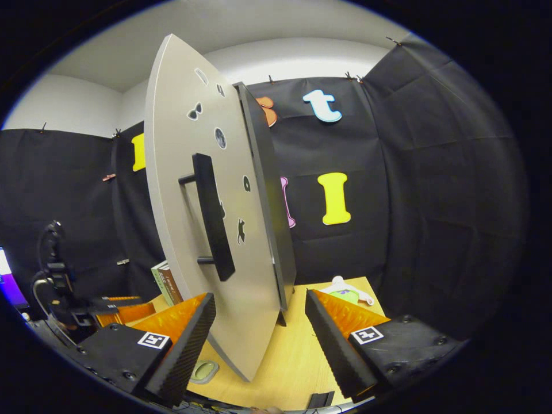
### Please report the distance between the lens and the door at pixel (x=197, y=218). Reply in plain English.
Its depth is about 0.190 meters.

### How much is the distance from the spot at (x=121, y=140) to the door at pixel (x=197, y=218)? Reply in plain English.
Approximately 1.487 meters.

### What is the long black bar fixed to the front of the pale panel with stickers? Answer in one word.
Handle

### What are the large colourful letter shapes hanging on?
They are hanging on the black cloth behind the table.

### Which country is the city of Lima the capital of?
Peru

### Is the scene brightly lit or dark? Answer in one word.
Bright

